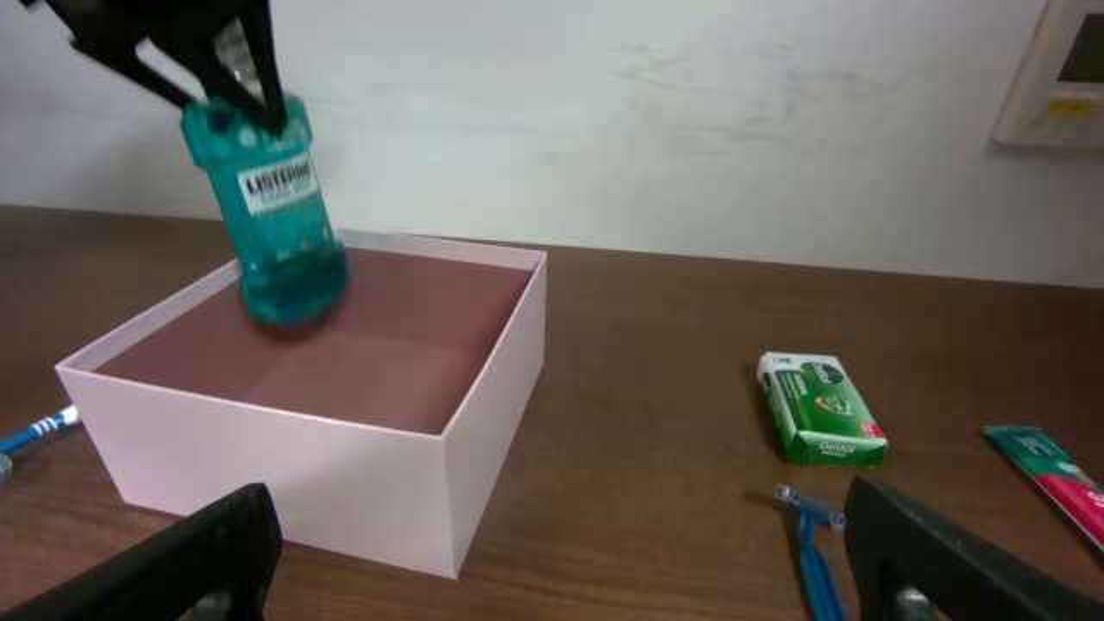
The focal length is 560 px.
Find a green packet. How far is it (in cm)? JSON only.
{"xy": [830, 432], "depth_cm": 33.3}
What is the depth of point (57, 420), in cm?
34.8
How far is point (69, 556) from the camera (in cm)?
27.5
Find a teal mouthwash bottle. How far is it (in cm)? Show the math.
Location: (259, 164)
Edges: (241, 112), (310, 320)
Apparent size = √((310 − 241)² + (320 − 112)²) = 219 px
Physical size ≈ 13.1 cm
Depth = focal length × physical size / apparent size = 560 × 13.1 / 219 = 33.5 cm
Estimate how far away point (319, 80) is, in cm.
58.2
